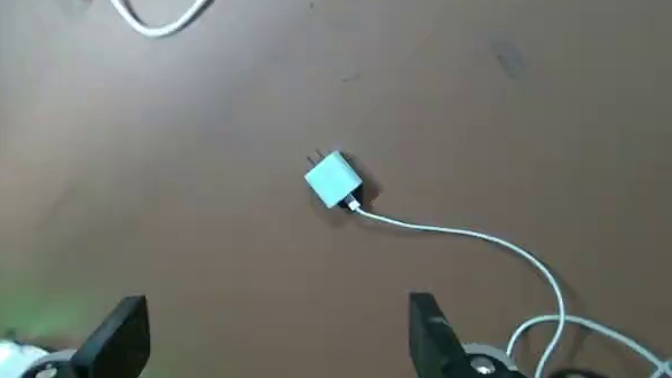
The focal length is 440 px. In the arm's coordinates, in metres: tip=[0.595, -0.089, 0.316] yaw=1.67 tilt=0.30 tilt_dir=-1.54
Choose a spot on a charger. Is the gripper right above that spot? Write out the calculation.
Charger: pixel (334, 176)
Spot straight below the gripper: (388, 167)
Gap right in the image ~ -0.050 m
Gap up in the image ~ -0.007 m
Image right, in the arm's axes = (cos(yaw), sin(yaw)) = (cos(1.67), sin(1.67)) = (-0.099, 0.995)
Image up, in the arm's axes = (-sin(yaw), cos(yaw)) = (-0.995, -0.099)
Move = gap right * image right + gap up * image up = -0.050 * (-0.099, 0.995) + (-0.007) * (-0.995, -0.099) = (0.012, -0.049) m
Goal = tip + move = (0.595, -0.089) + (0.012, -0.049) = (0.607, -0.138) m
Distance to move = sqrt(0.012**2 + (-0.049)**2) = 0.050 m
Lined up (within 0.02 m)? 0.050 >= 0.02, so no
